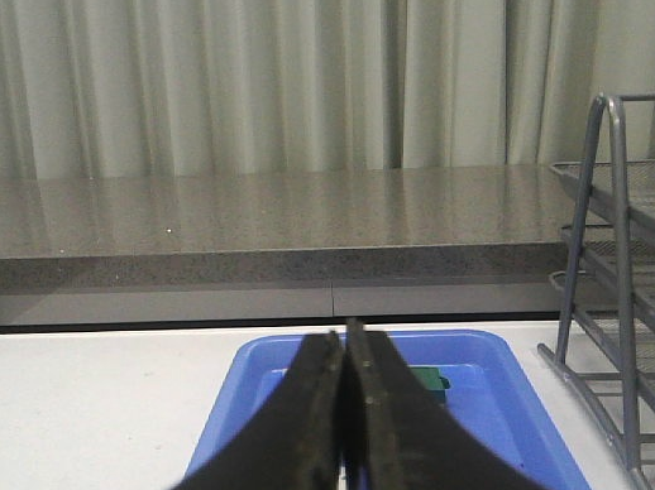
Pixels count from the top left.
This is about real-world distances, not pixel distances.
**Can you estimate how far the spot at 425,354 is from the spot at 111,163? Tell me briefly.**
About 93.6 centimeters, straight-line.

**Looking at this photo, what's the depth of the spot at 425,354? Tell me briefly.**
The camera is 63.3 centimeters from the spot at 425,354.

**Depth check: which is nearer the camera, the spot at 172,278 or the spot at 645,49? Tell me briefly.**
I'd say the spot at 172,278.

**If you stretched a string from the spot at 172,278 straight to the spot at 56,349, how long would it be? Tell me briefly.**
Looks like 15.0 centimeters.

